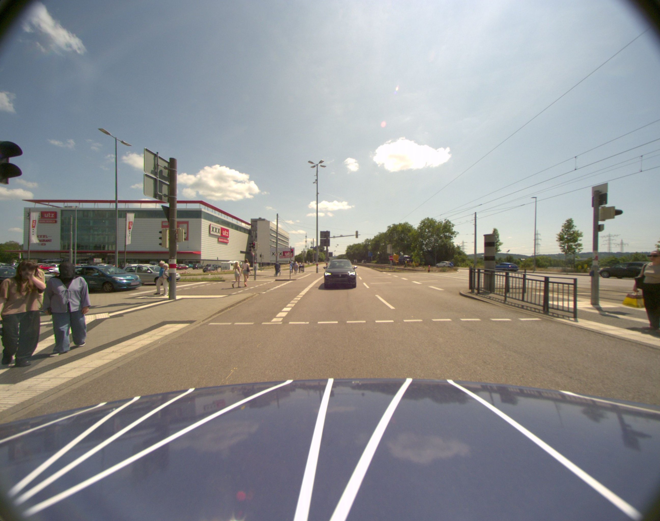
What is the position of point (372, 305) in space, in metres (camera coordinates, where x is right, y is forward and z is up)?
(1.45, 8.14, -1.47)

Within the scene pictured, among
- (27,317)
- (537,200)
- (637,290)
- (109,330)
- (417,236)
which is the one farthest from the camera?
(417,236)

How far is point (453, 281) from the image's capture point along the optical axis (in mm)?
15697

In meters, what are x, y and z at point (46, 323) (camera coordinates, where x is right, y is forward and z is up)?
(-4.91, 4.00, -1.05)

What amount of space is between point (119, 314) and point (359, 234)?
3070 cm

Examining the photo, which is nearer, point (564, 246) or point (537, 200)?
point (564, 246)

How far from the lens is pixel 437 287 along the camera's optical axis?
1270 cm

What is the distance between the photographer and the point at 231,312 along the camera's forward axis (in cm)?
783

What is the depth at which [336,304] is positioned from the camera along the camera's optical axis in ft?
27.4

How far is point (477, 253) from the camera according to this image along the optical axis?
50876 mm

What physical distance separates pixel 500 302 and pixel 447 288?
4.34m

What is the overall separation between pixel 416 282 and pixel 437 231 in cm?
5671

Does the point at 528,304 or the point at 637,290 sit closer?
the point at 637,290

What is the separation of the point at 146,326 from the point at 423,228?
73502mm

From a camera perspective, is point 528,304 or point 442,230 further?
point 442,230

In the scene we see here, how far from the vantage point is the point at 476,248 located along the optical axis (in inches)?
2005

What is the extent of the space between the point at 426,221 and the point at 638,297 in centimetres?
7015

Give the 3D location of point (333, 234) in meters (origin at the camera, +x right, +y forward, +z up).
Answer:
(0.41, 36.08, 4.46)

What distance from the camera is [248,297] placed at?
35.0ft

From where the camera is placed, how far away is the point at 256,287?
1475 centimetres

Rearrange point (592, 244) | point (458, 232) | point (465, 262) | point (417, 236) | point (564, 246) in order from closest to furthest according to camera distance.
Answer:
point (592, 244) < point (564, 246) < point (465, 262) < point (458, 232) < point (417, 236)

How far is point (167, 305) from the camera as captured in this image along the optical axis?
9.72 metres

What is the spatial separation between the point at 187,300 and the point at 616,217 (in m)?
15.9
